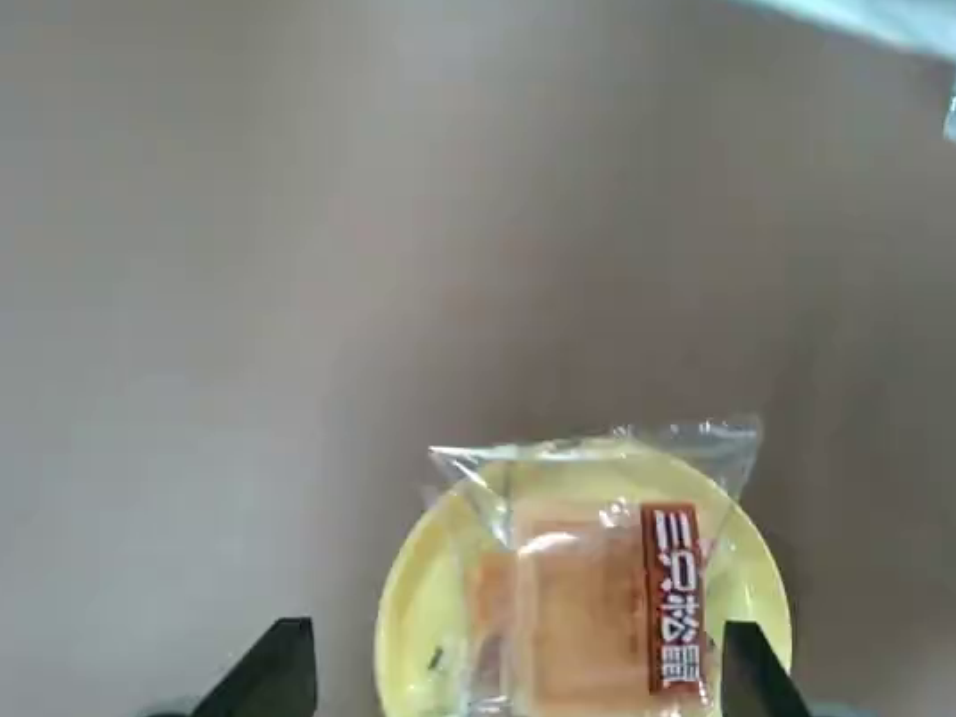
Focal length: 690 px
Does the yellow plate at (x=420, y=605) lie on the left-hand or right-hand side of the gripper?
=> Left.
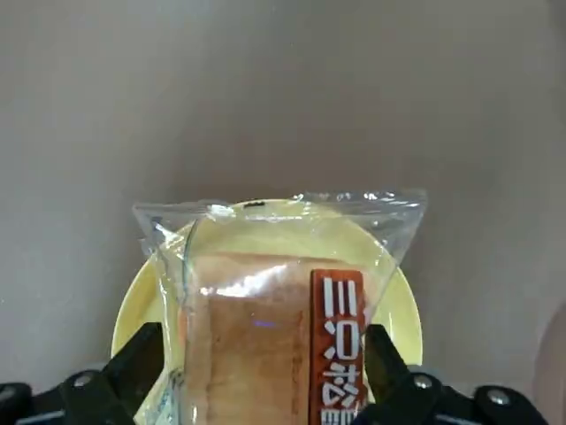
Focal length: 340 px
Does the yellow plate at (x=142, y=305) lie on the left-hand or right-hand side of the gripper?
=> Left.
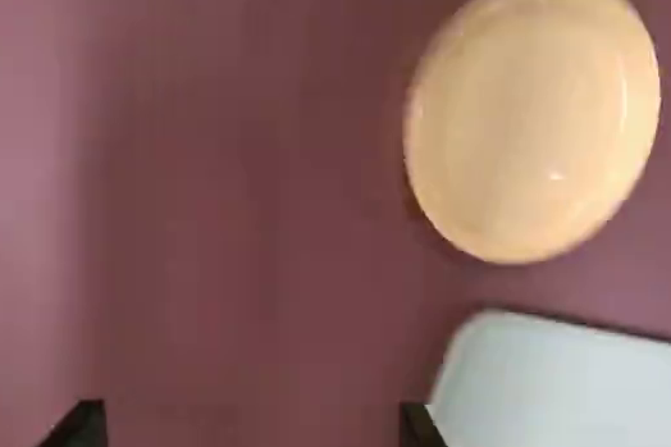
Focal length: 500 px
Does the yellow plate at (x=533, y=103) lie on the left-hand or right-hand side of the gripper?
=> Right.
